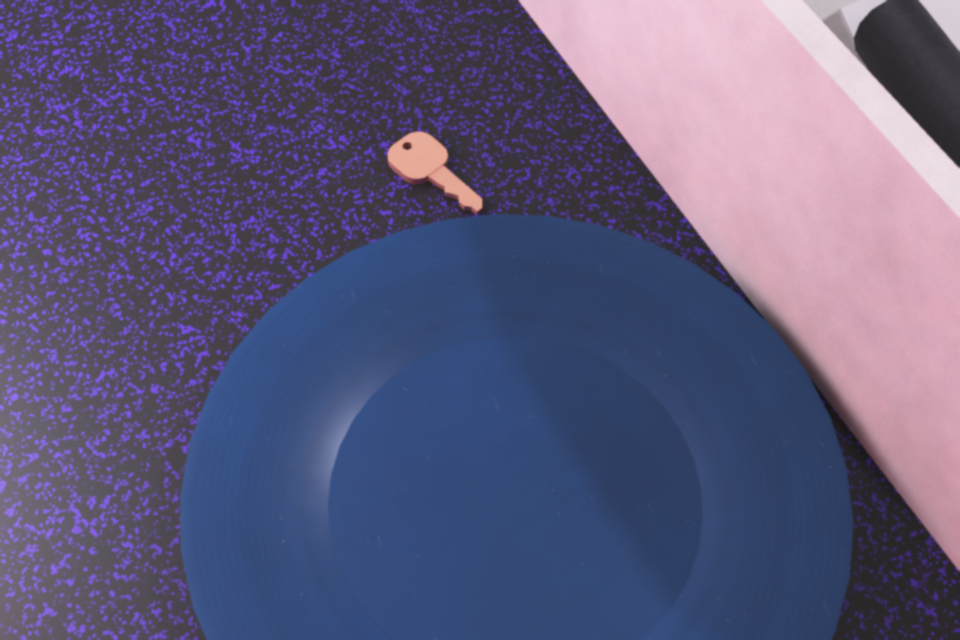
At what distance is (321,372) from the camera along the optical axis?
0.443m

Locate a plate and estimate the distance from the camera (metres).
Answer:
(514, 452), 0.434 metres

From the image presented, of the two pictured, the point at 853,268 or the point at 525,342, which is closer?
the point at 853,268

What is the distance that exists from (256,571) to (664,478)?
136 millimetres

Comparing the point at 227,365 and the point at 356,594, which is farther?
the point at 227,365

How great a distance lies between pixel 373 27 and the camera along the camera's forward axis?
1.780 feet

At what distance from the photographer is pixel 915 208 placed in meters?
0.359

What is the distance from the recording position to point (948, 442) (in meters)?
0.392

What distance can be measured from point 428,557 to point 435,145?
6.71 inches

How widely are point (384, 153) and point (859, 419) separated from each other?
0.206m

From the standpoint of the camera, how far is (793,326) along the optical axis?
0.450m

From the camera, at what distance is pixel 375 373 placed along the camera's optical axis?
44.8 centimetres

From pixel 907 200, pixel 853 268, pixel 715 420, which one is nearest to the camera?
pixel 907 200

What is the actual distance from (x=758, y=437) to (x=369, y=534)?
13.3cm

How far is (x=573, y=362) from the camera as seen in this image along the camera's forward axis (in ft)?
1.485

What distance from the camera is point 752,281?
1.523 ft

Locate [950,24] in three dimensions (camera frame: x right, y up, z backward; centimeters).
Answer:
(17.1, 10.8, -47.0)

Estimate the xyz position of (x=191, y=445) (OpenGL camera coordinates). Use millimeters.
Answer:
(-94, -41, -423)
